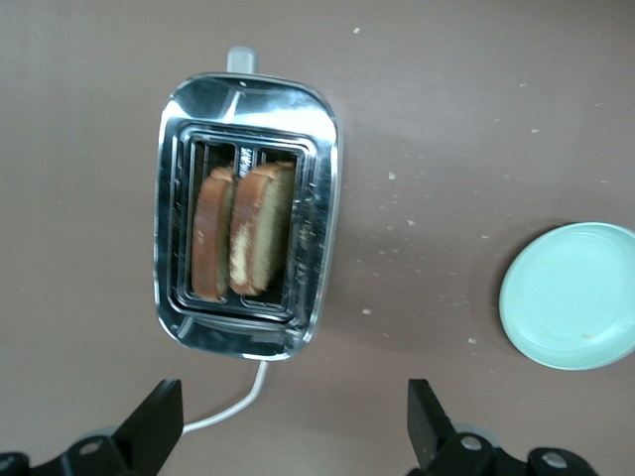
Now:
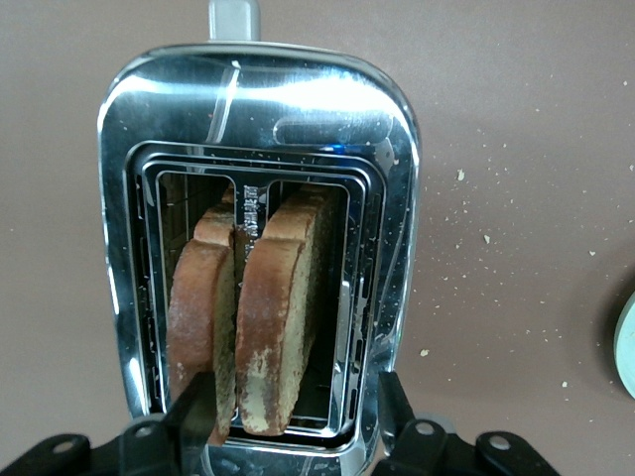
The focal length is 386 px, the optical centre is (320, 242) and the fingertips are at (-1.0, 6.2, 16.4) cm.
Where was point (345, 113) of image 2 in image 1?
[299, 112]
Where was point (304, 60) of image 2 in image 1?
[278, 84]
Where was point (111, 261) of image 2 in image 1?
[159, 190]
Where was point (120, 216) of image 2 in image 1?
[169, 163]
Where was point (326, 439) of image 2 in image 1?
[280, 320]
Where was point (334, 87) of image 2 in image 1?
[293, 99]
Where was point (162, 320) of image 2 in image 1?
[185, 230]
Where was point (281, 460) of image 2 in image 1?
[250, 333]
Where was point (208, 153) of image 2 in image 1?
[223, 130]
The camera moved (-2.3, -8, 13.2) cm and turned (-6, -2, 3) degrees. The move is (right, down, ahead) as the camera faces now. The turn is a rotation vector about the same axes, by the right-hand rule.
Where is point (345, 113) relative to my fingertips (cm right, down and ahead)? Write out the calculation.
In image 1: (299, 112)
Lens distortion: small
With the camera's turn undone = (299, 112) rotated by (6, 2, -3) degrees = (304, 66)
Disparity in y = 66 - 113 = -47 px
Pixels from centre = 66 - 242 = -176 px
Depth = (focal length * move down - pixels from centre * move ahead) / disparity = (386 * (-8) - (-176) * 13.2) / (-47) = (-3088 - (-2323.2)) / (-47) = -764.8 / (-47) = 16.3 cm
Right of the camera = (x - centre x) * depth / focal length = (345 - 320) * 16.3 / 386 = 1.1 cm
Down from the camera = (y - centre y) * depth / focal length = (113 - 242) * 16.3 / 386 = -5.4 cm
From the fingertips = (right, down, depth) - fingertips = (1.1, -5.4, 16.3) - (-1.0, 6.2, 16.4) = (2.1, -11.6, -0.1) cm
Would the fingertips close on that exact spot? no
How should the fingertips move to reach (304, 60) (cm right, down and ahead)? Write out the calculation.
In image 1: (278, 84)
Lens distortion: small
With the camera's turn undone = (278, 84) rotated by (6, 2, -3) degrees = (280, 37)
Disparity in x = 280 - 304 = -24 px
Pixels from centre = 280 - 320 = -40 px
Depth = (focal length * move right - pixels from centre * move ahead) / disparity = (386 * (-2.3) - (-40) * 13.2) / (-24) = (-887.8 - (-528)) / (-24) = -359.8 / (-24) = 15.0 cm
Right of the camera = (x - centre x) * depth / focal length = (304 - 320) * 15.0 / 386 = -0.6 cm
Down from the camera = (y - centre y) * depth / focal length = (60 - 242) * 15.0 / 386 = -7.1 cm
From the fingertips = (right, down, depth) - fingertips = (-0.6, -7.1, 15.0) - (-1.0, 6.2, 16.4) = (0.4, -13.3, -1.4) cm
Would the fingertips close on that exact spot? no
